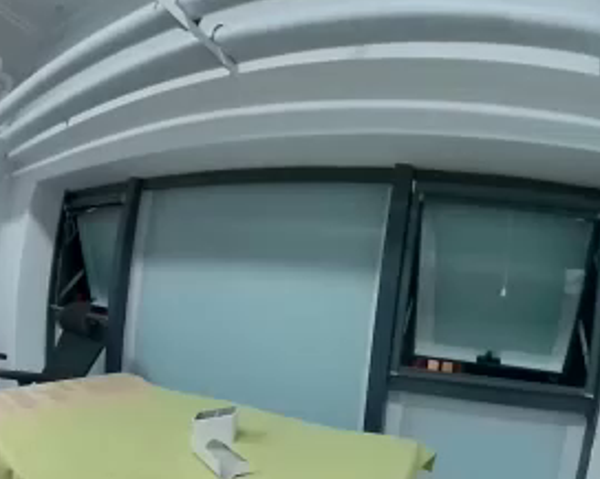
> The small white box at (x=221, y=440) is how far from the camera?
Maybe 0.84 meters.
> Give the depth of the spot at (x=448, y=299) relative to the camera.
I'd say 1.39 meters.
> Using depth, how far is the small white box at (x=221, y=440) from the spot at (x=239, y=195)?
~1.30 meters
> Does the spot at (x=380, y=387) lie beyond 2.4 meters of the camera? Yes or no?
no
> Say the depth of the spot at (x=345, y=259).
1.52 meters.
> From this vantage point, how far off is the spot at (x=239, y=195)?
Maybe 1.90 meters.
